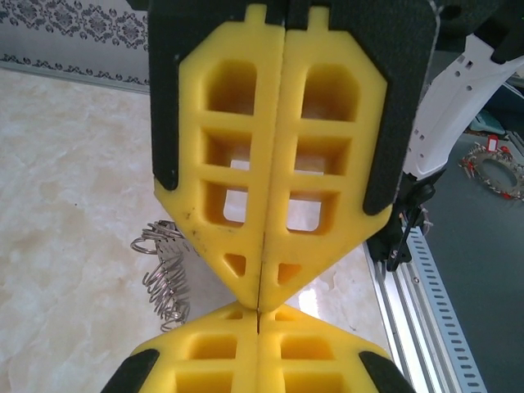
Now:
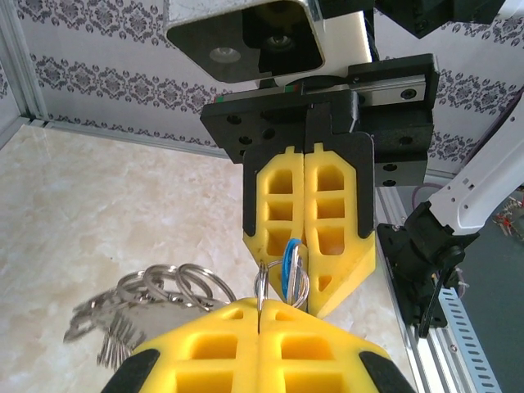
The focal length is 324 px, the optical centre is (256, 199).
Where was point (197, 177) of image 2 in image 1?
hidden
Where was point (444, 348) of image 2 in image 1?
[407, 280]
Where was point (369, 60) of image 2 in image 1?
out of view
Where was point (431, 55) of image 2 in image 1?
moved
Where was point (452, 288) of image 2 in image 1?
[417, 227]
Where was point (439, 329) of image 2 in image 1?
[404, 264]
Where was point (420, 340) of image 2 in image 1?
[387, 274]
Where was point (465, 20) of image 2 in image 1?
moved
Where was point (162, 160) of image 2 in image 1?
[126, 103]
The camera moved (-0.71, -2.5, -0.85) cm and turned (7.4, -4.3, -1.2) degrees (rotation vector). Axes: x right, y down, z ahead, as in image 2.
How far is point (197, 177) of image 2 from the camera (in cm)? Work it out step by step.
Match in image 1: hidden, so can't triangulate
Estimated depth ≈ 62.9 cm
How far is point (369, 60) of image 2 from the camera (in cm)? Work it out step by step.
Match in image 1: out of view, so can't triangulate
Estimated depth ≈ 13.6 cm
